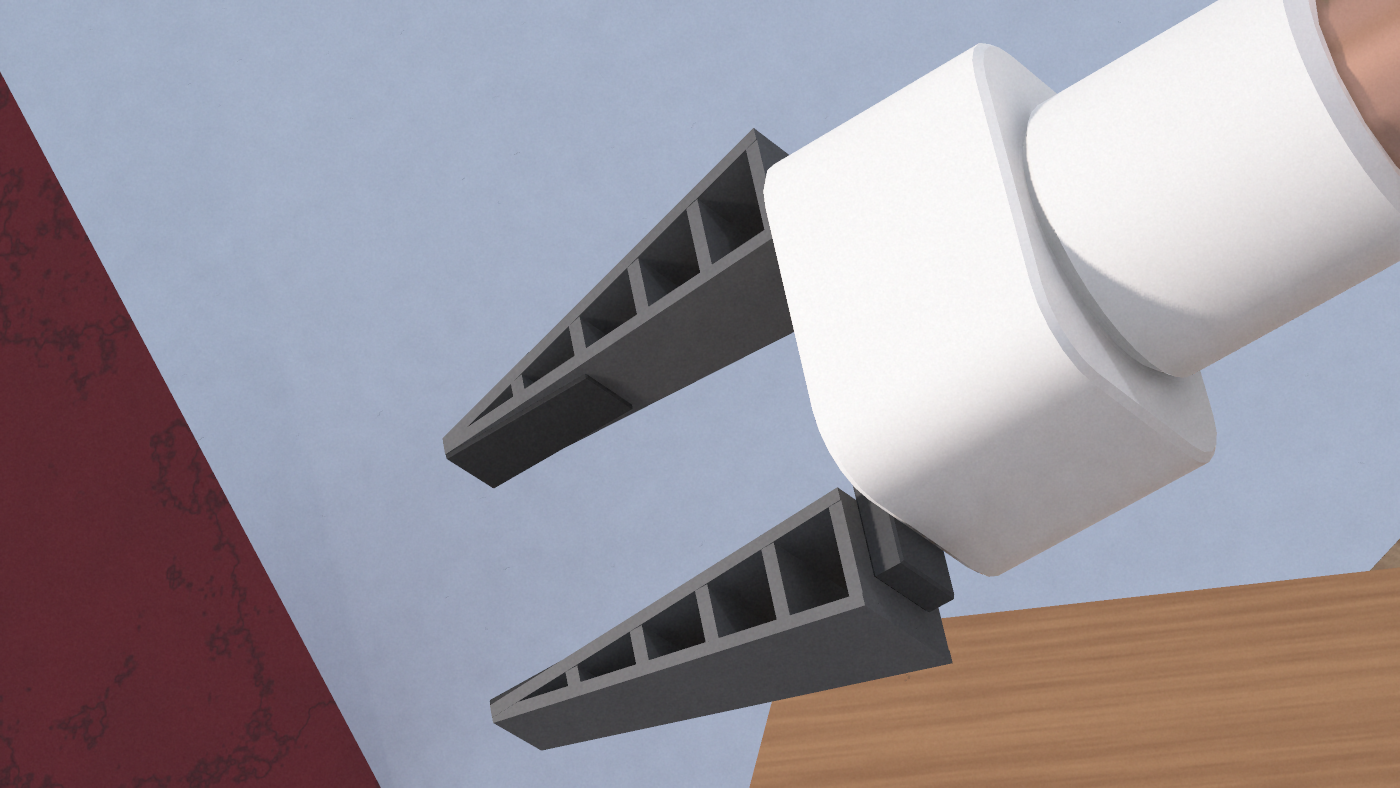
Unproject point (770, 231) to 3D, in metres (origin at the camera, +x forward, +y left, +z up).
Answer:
(0.860, -0.012, 0.028)

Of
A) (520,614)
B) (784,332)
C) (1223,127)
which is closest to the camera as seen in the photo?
(1223,127)

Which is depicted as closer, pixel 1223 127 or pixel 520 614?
pixel 1223 127

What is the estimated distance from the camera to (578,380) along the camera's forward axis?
881 mm

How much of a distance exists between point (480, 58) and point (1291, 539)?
0.821 m

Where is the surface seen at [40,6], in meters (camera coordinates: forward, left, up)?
(3.502, 0.460, 0.270)

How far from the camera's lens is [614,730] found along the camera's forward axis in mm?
861

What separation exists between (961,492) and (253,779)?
5.982 feet

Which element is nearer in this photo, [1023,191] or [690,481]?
[1023,191]

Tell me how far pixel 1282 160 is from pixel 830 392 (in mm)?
83

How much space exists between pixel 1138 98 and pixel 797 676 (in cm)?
11.4

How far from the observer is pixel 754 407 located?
288.3cm

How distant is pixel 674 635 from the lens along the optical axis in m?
0.850

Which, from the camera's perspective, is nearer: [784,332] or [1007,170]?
[1007,170]

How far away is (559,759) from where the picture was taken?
2.707 m

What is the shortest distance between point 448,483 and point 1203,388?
6.884 ft

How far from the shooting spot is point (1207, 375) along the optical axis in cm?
276.7

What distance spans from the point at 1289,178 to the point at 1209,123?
1.6 centimetres

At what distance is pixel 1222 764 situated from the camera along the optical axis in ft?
3.961

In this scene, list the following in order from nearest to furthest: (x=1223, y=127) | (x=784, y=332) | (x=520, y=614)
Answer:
(x=1223, y=127)
(x=784, y=332)
(x=520, y=614)

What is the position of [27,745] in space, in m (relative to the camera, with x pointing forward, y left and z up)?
(2.503, 0.335, -0.175)

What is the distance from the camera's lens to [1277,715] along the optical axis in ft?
3.982

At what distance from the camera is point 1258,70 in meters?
0.794
